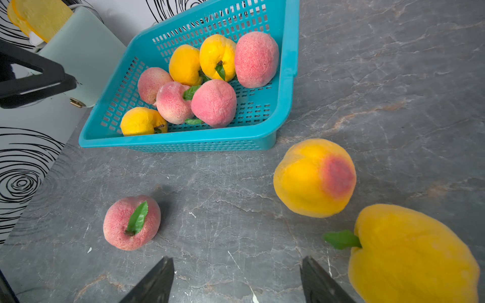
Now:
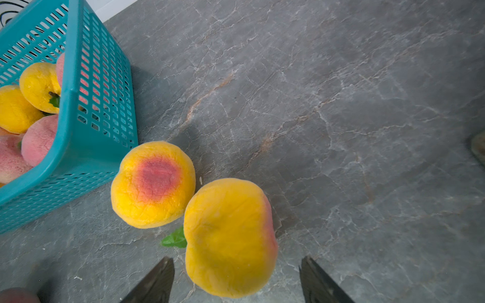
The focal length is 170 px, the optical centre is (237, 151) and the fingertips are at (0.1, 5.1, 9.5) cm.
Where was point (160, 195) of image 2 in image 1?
[338, 193]
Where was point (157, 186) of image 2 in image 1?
[338, 184]
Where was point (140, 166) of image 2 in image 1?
[327, 160]
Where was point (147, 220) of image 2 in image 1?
[308, 207]
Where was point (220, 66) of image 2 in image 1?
[389, 89]
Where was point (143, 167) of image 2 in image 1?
[330, 162]
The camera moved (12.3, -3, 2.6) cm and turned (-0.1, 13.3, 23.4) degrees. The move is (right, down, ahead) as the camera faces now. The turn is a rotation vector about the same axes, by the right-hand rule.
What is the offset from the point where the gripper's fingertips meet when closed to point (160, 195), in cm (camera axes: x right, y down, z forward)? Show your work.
Match in image 1: (338, 193)
Lens distortion: small
With the camera's turn undone = (338, 193) rotated by (0.1, -13.3, -23.4) degrees = (298, 157)
Disparity in x = 298 - 160 = 138 px
Pixels from centre = 298 - 237 = 61 px
Depth = (focal length · move right - pixels from centre · move ahead) / disparity = (170 · 12.3 - 61 · 2.6) / 138 = (2091 - 158.6) / 138 = 1932.4 / 138 = 14.0 cm
Right of the camera ≈ -6.4 cm
Down from the camera ≈ 3.4 cm
Offset = (right, down, depth) - fingertips = (-6.4, 3.4, 14.0) - (0.1, 5.1, 9.5) = (-6.5, -1.7, 4.5) cm
Is that point where the fingertips would close? no
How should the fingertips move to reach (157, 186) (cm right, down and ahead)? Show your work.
Match in image 1: (338, 184)
Lens distortion: small
With the camera's turn undone = (338, 184) rotated by (0.1, -13.3, -23.4) degrees = (295, 149)
Disparity in x = 295 - 157 = 138 px
Pixels from centre = 295 - 237 = 58 px
Depth = (focal length · move right - pixels from centre · move ahead) / disparity = (170 · 12.3 - 58 · 2.6) / 138 = (2091 - 150.8) / 138 = 1940.2 / 138 = 14.1 cm
Right of the camera = (x - centre x) · depth / focal length = (157 - 237) · 14.1 / 170 = -6.6 cm
Down from the camera = (y - centre y) · depth / focal length = (186 - 151) · 14.1 / 170 = 2.9 cm
Offset = (right, down, depth) - fingertips = (-6.6, 2.9, 14.1) - (0.1, 5.1, 9.5) = (-6.7, -2.2, 4.6) cm
Is that point where the fingertips would close? no
